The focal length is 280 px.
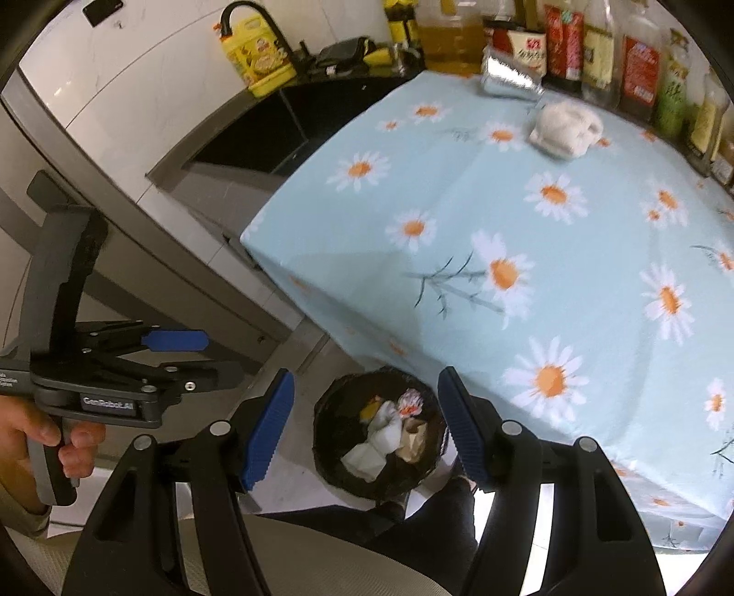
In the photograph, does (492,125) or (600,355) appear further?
(492,125)

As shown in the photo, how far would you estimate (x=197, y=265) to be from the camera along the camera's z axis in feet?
2.36

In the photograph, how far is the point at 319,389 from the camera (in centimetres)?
107.4

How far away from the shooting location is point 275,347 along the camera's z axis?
3.882ft

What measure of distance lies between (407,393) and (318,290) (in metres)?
0.37

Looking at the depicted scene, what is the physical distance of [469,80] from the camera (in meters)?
0.31

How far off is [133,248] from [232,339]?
0.52 meters

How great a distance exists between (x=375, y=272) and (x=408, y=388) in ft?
1.20

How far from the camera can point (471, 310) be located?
166mm

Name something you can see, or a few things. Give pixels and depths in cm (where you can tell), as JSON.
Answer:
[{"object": "foil pack", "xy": [509, 80]}, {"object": "sink", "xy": [257, 138], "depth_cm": 58.0}, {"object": "daisy tablecloth", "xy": [528, 220], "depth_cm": 18.0}, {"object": "yellow jug", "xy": [257, 57]}, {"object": "crumpled white tissue wad", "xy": [567, 129], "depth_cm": 16.2}]

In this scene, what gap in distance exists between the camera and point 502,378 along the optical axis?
0.469 feet

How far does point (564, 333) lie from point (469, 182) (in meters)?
0.15

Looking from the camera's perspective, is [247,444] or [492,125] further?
[492,125]

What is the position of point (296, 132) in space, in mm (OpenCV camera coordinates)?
(-182, -467, 646)

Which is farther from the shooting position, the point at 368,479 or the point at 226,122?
the point at 226,122

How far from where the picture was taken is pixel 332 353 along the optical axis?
3.688ft

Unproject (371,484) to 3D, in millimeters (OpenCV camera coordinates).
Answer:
(14, 341, 453)

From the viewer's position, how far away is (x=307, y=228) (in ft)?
0.79
